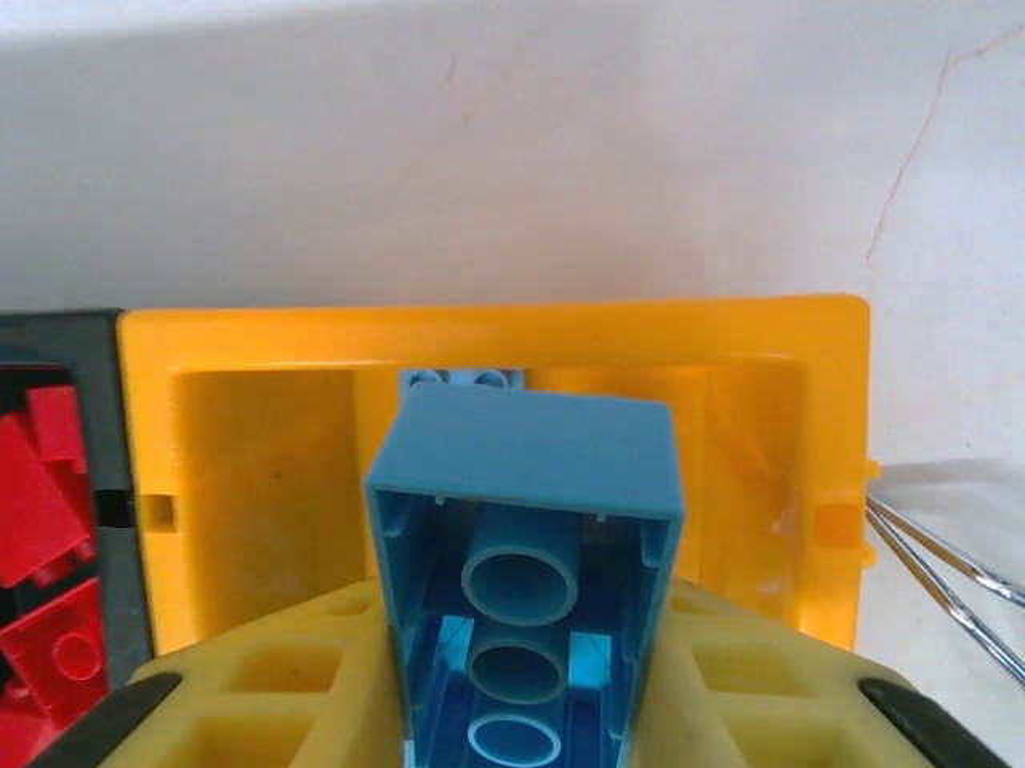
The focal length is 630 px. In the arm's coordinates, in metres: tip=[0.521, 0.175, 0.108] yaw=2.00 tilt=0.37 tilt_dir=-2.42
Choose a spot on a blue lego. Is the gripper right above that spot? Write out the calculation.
Blue lego: at (574, 583)
Where the gripper would land: (518, 608)
Offset right in the picture ~ 0.009 m
Offset up in the picture ~ 0.012 m
Picture right, in the arm's axes = (cos(yaw), sin(yaw)) = (cos(2.00), sin(2.00)) = (-0.416, 0.909)
Picture up, in the arm's axes = (-sin(yaw), cos(yaw)) = (-0.909, -0.416)
Move = offset right * picture right + offset up * picture up = 0.009 * (-0.416, 0.909) + 0.012 * (-0.909, -0.416) = (-0.015, 0.003) m
Target = tip + move = (0.521, 0.175) + (-0.015, 0.003) = (0.506, 0.178) m
Distance to move = sqrt((-0.015)**2 + 0.003**2) = 0.015 m
Lined up (within 0.02 m)? 0.015 < 0.02, so yes
